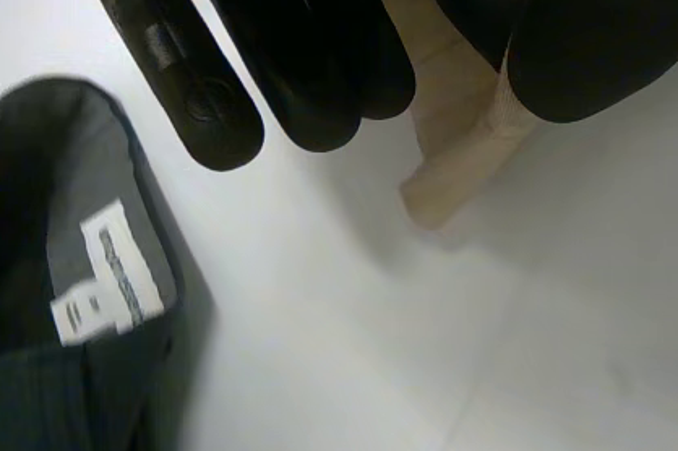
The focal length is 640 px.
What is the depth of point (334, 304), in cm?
17.6
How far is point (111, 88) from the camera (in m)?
0.294
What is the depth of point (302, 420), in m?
0.171
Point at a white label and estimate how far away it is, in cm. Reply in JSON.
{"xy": [122, 273], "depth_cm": 20.8}
